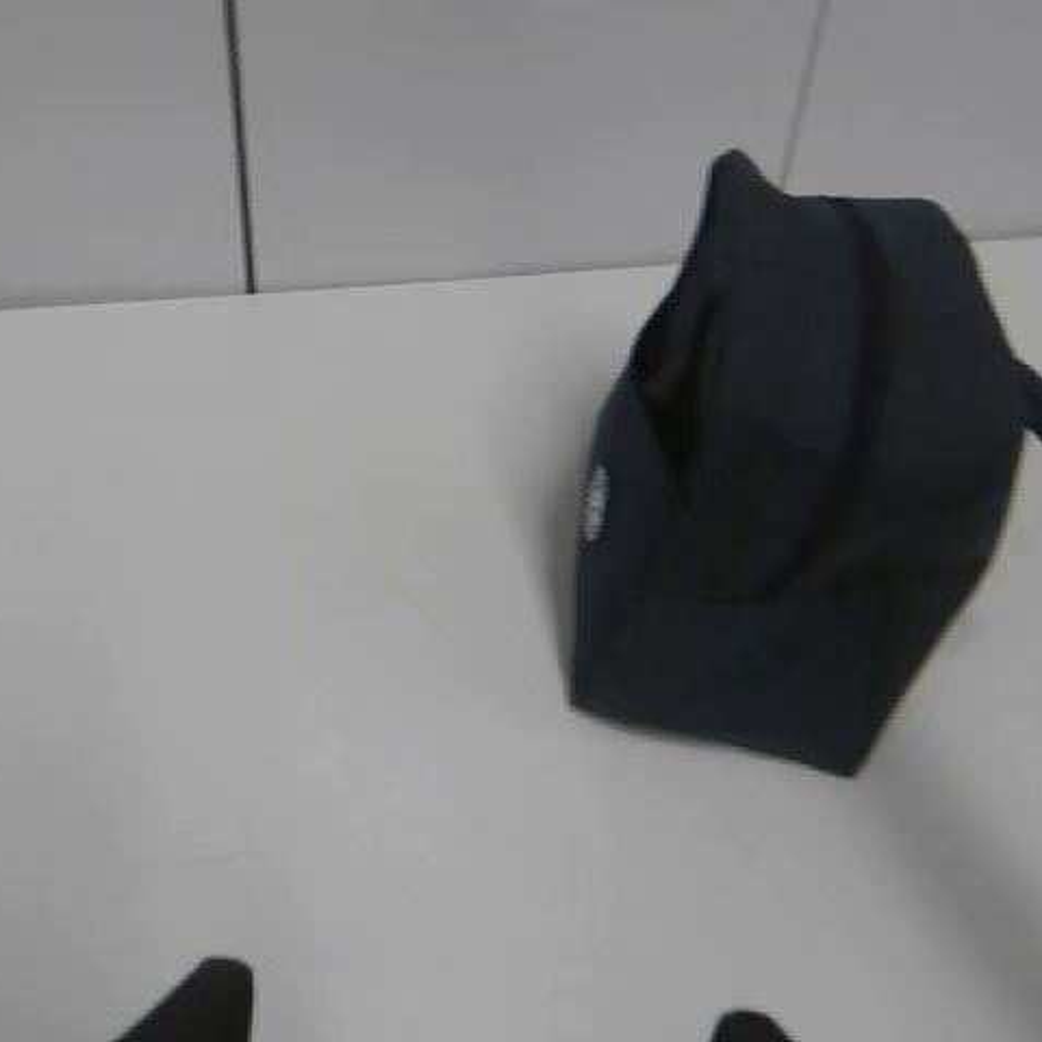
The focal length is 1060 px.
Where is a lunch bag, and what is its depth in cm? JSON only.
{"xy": [802, 480], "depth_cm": 36.3}
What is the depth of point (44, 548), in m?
0.508
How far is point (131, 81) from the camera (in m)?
0.606
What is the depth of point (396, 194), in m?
0.690
